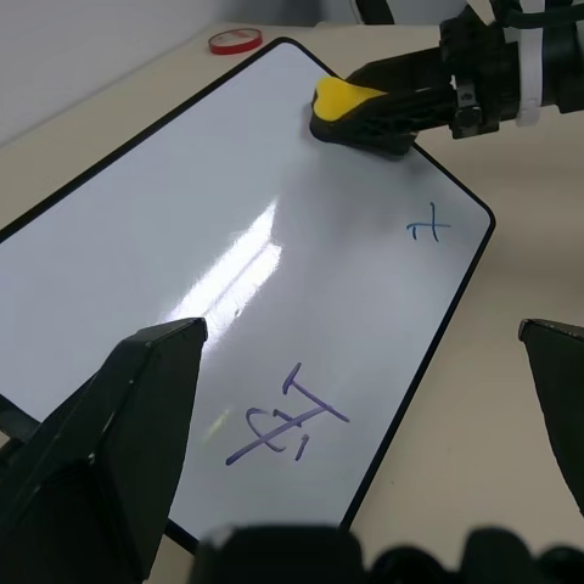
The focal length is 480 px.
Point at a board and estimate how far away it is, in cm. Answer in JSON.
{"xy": [324, 258], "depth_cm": 28.0}
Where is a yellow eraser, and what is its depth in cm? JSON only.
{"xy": [338, 96], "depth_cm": 31.0}
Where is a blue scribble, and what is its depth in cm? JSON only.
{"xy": [414, 225], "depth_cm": 32.5}
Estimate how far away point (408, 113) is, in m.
0.296
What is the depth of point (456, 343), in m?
0.299
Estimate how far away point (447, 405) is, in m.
0.268
